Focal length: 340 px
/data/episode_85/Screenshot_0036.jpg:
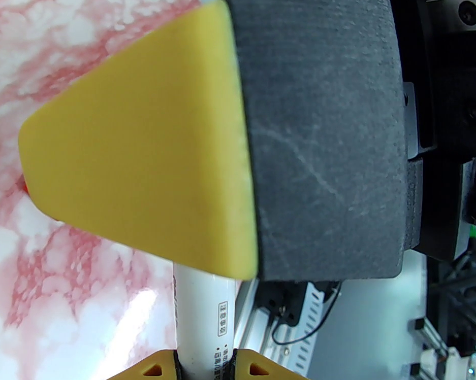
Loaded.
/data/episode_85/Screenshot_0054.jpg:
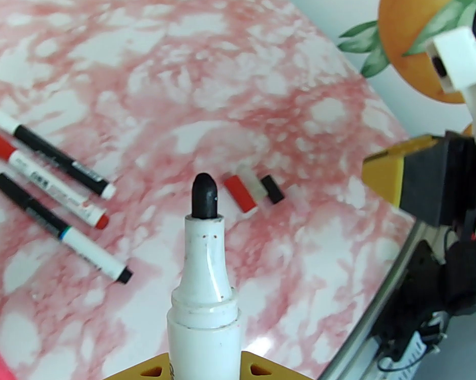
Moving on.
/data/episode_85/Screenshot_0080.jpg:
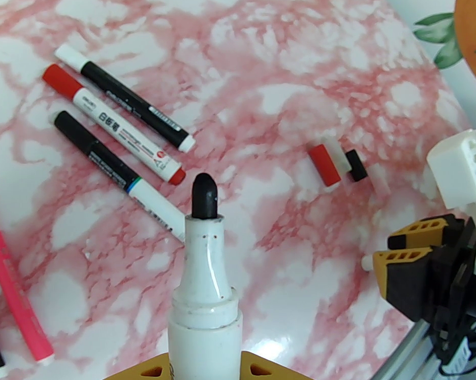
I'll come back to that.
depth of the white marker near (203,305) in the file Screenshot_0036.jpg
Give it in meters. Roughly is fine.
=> 0.07 metres
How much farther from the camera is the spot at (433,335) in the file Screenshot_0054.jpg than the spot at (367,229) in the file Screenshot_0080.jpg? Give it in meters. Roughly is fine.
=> 0.09 metres
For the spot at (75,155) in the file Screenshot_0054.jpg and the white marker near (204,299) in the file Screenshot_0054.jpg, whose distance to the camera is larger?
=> the spot at (75,155) in the file Screenshot_0054.jpg
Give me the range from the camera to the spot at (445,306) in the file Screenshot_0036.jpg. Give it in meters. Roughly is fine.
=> 2.64 metres
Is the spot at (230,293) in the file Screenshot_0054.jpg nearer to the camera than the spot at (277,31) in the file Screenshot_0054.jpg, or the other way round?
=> the spot at (230,293) in the file Screenshot_0054.jpg
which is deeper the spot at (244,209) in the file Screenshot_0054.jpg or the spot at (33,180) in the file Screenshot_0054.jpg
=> the spot at (244,209) in the file Screenshot_0054.jpg
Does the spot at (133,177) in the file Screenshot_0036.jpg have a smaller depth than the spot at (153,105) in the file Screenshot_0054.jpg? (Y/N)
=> Y
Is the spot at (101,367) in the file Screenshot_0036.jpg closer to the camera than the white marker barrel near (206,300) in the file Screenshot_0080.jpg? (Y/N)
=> N
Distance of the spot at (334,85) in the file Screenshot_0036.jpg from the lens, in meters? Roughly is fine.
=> 0.04 metres
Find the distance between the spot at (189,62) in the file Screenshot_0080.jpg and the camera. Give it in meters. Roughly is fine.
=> 0.30 metres
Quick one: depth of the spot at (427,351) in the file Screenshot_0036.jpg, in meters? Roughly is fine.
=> 0.65 metres
